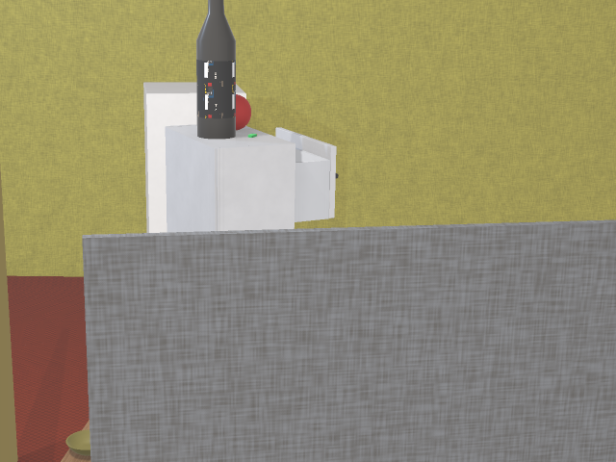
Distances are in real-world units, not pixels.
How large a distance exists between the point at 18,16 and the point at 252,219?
3.93 meters

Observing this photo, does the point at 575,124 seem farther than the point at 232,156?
Yes

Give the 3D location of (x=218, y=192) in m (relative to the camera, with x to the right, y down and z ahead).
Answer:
(-0.165, -0.071, 1.860)

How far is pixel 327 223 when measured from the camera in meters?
5.72

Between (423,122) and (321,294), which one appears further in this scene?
(423,122)

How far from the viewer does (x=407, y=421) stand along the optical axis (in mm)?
1781

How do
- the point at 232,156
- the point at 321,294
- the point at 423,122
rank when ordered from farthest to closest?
the point at 423,122 → the point at 232,156 → the point at 321,294

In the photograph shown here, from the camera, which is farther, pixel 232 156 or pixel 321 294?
pixel 232 156

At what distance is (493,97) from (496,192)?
544 mm

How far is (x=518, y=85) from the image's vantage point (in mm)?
5549

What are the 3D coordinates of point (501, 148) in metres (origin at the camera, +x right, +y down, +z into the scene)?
(1.092, -0.463, 5.638)

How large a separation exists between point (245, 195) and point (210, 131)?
0.509 feet

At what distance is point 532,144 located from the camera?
5637mm

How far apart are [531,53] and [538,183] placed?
73.5cm

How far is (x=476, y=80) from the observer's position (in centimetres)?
553.6

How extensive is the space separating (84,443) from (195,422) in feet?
1.60

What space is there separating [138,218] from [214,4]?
3881mm

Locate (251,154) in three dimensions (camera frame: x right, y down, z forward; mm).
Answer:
(-105, -143, 1872)

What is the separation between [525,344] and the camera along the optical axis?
1785mm

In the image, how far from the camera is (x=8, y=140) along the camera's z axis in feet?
18.20

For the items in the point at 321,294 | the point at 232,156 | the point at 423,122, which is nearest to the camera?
the point at 321,294

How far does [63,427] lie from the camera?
3880 mm

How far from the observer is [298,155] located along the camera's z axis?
2077 mm
